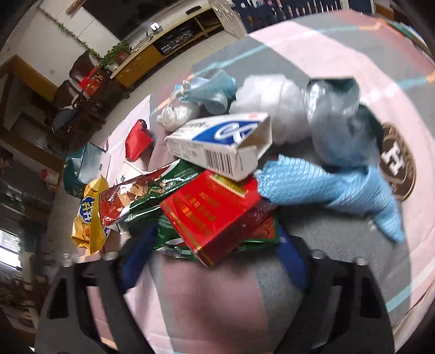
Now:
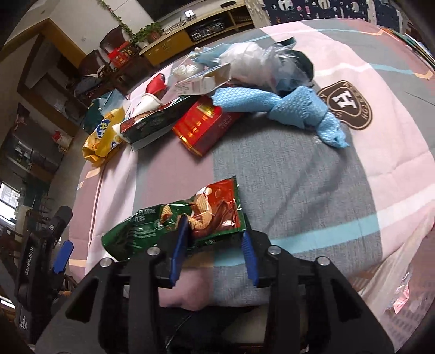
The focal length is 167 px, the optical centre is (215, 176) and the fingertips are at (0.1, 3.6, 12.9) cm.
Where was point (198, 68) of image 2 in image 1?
[191, 110]
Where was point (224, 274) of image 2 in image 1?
out of view
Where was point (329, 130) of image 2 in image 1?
[390, 217]
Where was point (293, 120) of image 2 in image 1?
[354, 211]
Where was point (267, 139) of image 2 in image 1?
[319, 239]
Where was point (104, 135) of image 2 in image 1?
[91, 219]
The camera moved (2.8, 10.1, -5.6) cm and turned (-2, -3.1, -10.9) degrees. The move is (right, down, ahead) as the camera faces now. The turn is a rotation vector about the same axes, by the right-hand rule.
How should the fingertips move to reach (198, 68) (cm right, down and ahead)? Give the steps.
Match in image 1: (191, 110)
Lens distortion: too large to triangulate
Depth by eye: about 25.3 cm
Right of the camera: about -3.1 cm
Down from the camera: about -19.4 cm
From the fingertips = (right, down, depth) - fingertips = (-3.1, -19.4, 25.3) - (0.1, 3.6, 12.9) = (-3.2, -23.0, 12.4) cm
Would the fingertips close on that exact spot? no
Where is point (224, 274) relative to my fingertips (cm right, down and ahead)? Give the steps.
Match in image 1: out of view, so can't triangulate
Depth by eye: about 12.3 cm
Right of the camera: about 0.7 cm
Down from the camera: about 8.2 cm
From the fingertips = (right, down, depth) - fingertips = (0.7, 8.2, 12.3) - (0.1, 3.6, 12.9) = (0.6, 4.6, -0.6) cm
Would the fingertips close on that exact spot? no
